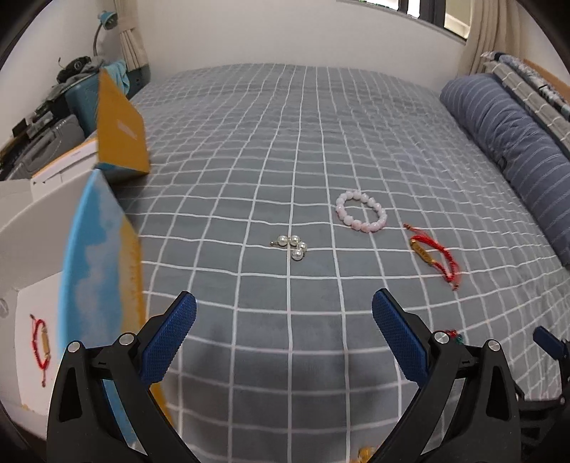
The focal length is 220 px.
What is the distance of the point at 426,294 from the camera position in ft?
0.638

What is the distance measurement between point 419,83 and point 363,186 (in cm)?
98.4

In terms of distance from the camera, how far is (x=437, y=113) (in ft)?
2.025

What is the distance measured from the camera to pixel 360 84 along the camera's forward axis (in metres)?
0.671

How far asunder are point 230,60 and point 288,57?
0.913 feet

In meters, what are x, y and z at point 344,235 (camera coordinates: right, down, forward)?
(0.072, 0.002, 0.248)

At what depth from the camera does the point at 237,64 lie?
778 millimetres

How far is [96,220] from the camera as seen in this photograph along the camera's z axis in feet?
0.446

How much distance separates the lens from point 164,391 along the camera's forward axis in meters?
0.138

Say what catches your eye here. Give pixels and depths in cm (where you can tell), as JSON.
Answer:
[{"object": "grey checked bed sheet", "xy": [249, 160], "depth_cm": 35.3}, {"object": "pink bead bracelet", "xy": [361, 211]}, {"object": "red cord bracelet", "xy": [435, 258]}, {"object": "open box", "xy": [32, 296]}]

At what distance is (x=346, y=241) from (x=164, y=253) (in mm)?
211

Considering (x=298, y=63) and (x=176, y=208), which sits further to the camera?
(x=298, y=63)

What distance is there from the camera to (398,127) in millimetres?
503

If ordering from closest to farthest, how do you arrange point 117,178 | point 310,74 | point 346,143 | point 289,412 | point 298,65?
point 289,412 < point 117,178 < point 346,143 < point 310,74 < point 298,65

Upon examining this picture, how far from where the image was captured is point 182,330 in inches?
3.62

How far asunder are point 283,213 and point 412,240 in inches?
6.61

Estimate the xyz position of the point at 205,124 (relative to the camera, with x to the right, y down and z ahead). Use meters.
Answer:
(-0.196, -0.277, 0.483)

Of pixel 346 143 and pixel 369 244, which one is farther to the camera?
pixel 346 143
